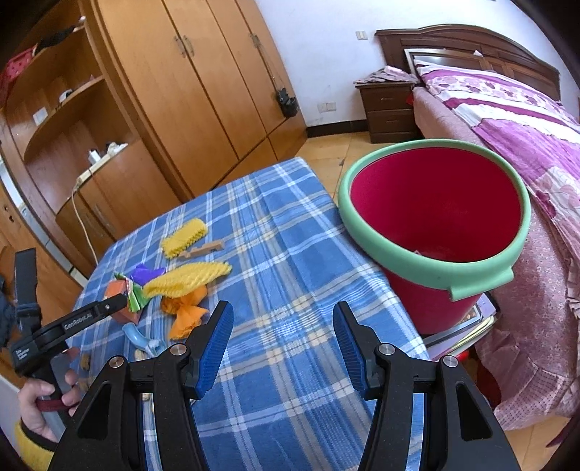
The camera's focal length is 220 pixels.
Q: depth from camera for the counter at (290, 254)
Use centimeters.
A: It's about 24.5 cm away.
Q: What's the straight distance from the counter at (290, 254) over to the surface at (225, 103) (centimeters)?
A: approx 118.1 cm
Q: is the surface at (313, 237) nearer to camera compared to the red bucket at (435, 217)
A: yes
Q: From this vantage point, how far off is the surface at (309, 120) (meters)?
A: That's 1.972 m.
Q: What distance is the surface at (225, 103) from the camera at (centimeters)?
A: Somewhere near 102.9 cm.
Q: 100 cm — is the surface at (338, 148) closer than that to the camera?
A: no
